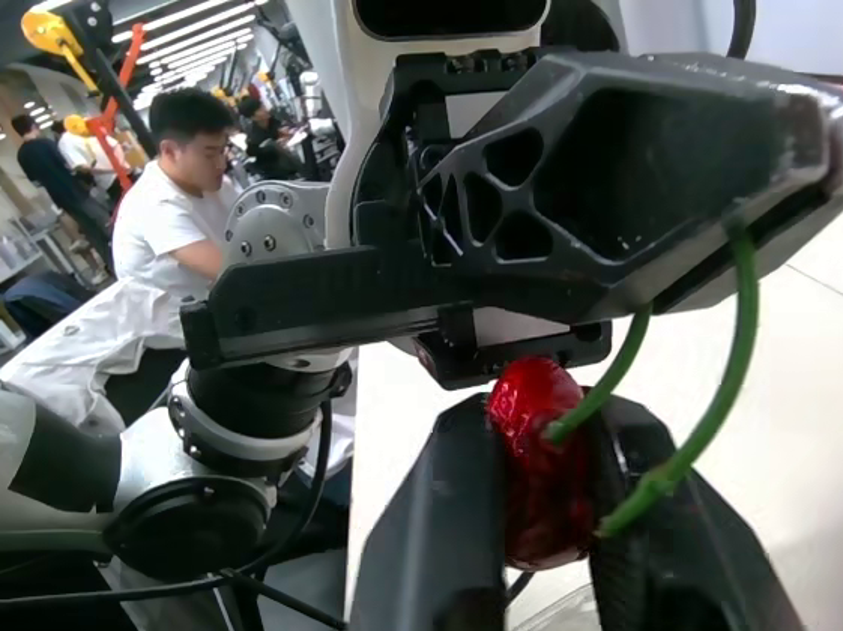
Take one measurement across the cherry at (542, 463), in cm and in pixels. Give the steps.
Physical size ≈ 2.9 cm
Edges: (528, 358), (556, 563)
Size in the image = √((556 - 528)² + (563 - 358)²) = 207 px
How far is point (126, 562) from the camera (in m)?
0.26
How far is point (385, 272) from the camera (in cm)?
10.2
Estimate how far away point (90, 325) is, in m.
1.01
